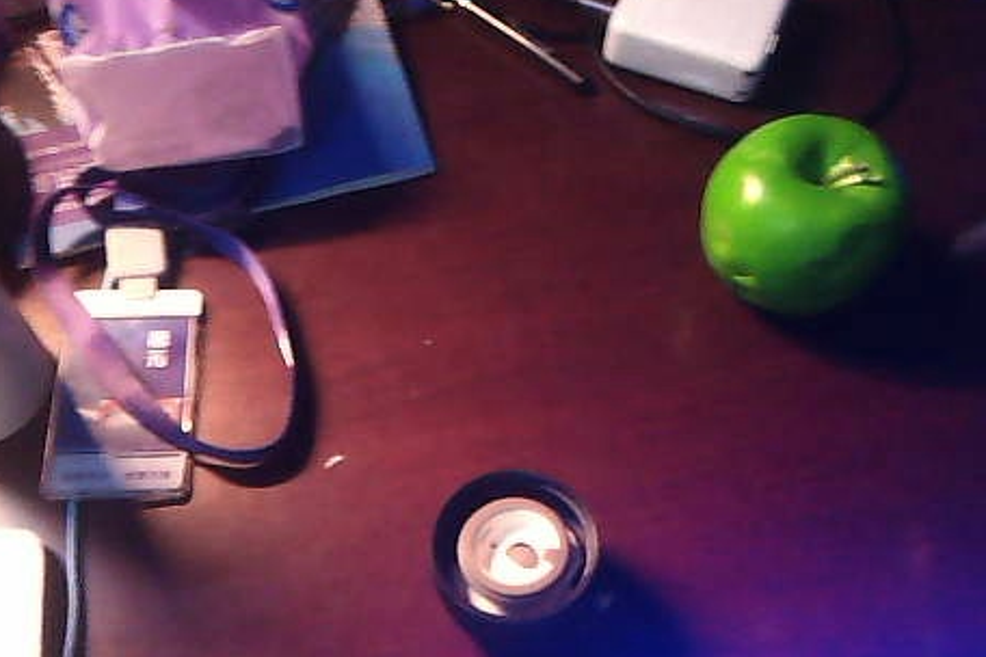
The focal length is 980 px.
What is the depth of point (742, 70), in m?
0.48
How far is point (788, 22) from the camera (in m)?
0.53
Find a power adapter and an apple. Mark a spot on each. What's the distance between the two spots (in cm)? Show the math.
Power adapter: pixel (697, 16), depth ≈ 49.4 cm
Apple: pixel (803, 210), depth ≈ 38.6 cm
Difference across the image ≈ 12.1 cm
Depth difference = 49.4 - 38.6 = 10.8 cm
Distance = sqrt(difference across the image^2 + depth difference^2) = sqrt(12.1^2 + 10.8^2) = 16.2 cm
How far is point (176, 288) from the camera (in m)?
0.47
